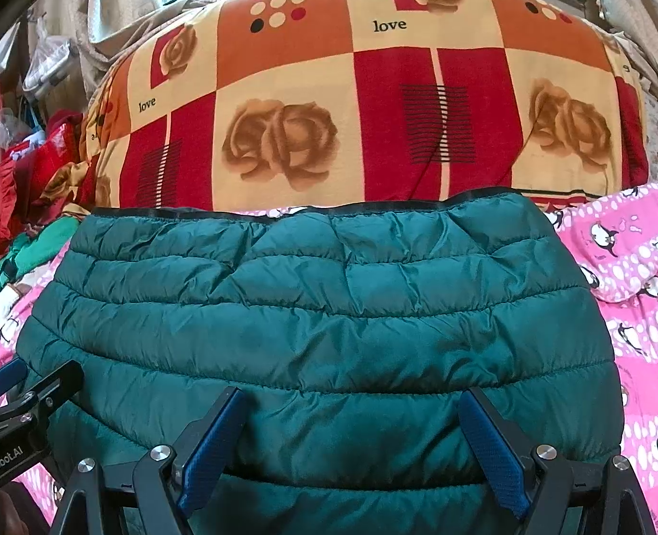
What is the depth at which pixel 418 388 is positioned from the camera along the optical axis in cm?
11.3

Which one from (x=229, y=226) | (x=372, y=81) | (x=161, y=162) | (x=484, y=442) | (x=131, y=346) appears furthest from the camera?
(x=161, y=162)

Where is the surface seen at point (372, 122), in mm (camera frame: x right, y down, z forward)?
(62, -227, 414)

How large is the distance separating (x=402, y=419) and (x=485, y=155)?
423mm

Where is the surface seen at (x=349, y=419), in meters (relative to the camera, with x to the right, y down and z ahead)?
(0.008, 0.059, 0.104)

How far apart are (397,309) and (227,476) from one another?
11.4cm

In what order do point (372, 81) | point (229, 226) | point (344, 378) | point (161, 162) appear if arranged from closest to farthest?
point (344, 378)
point (229, 226)
point (372, 81)
point (161, 162)

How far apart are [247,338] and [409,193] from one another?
0.354 meters

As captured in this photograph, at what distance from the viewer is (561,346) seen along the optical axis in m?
0.106

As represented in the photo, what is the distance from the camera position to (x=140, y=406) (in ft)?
0.365

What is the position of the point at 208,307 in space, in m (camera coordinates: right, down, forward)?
(-0.064, 0.020, 0.147)

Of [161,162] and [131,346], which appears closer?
[131,346]

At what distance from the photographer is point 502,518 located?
0.210 feet

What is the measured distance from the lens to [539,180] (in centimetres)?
36.7

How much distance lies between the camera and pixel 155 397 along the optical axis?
4.50 inches

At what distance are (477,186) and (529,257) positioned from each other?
0.950ft

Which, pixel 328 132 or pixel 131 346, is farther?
pixel 328 132

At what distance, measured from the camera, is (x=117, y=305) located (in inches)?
6.72

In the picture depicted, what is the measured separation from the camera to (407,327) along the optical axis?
0.447 ft

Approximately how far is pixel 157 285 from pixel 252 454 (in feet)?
0.411

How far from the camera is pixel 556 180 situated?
0.359 metres

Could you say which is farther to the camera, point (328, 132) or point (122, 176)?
point (122, 176)

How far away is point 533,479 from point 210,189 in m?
0.546
